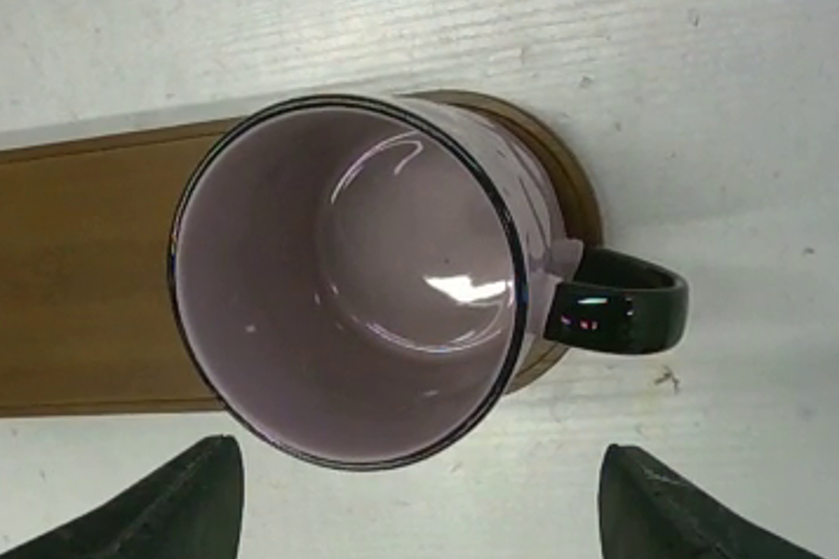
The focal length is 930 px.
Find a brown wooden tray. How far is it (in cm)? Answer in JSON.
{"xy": [12, 287], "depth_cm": 34.3}
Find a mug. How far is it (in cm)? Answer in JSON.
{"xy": [374, 259], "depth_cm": 29.8}
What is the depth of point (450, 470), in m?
0.342
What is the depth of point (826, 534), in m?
0.310
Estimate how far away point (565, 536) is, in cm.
33.6
